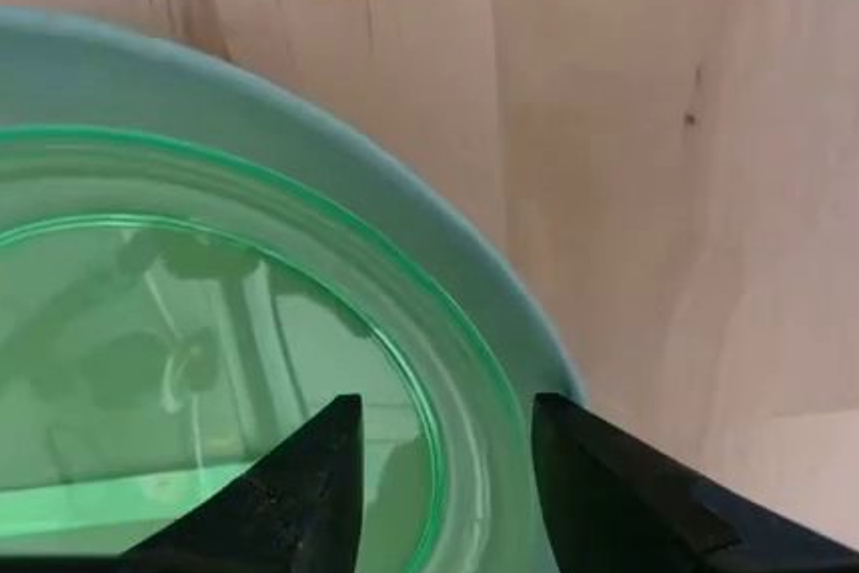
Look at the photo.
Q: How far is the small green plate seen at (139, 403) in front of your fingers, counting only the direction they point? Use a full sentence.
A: Moving straight along its axis, the tool tip reaches the level of the small green plate seen at (139, 403) after 18 millimetres.
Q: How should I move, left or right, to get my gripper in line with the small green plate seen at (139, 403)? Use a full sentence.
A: Aligning the TCP with the small green plate seen at (139, 403) requires a shift to the left.
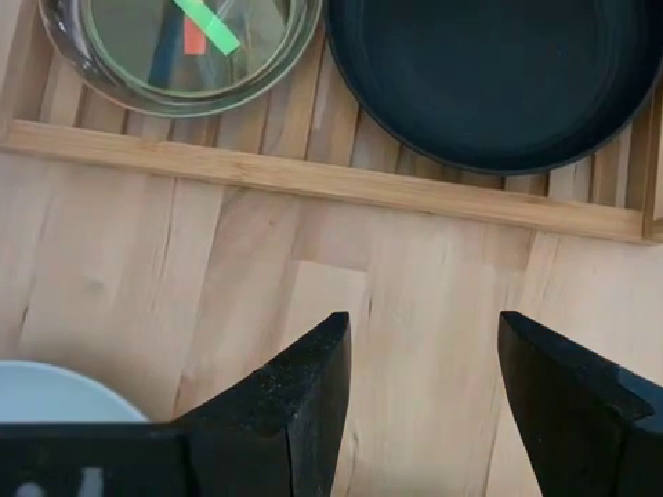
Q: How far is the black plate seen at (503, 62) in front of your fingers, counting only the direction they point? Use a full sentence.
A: Moving straight along its axis, the tool tip reaches the level of the black plate seen at (503, 62) after 193 millimetres.
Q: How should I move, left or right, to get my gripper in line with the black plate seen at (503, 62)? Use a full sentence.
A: Aligning the TCP with the black plate seen at (503, 62) requires a shift to the right.
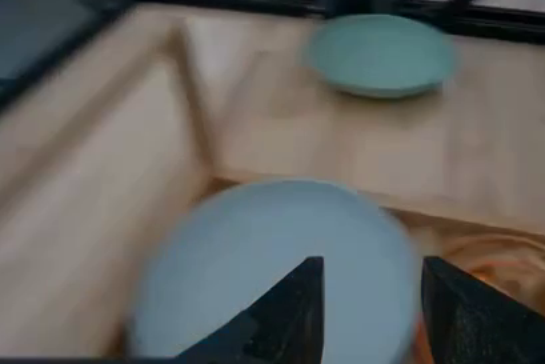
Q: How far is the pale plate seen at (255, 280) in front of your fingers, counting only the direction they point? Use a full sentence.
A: Moving straight along its axis, the tool tip reaches the level of the pale plate after 203 millimetres.
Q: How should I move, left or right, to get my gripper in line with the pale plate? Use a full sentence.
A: Aligning the TCP with the pale plate requires a shift to the left.
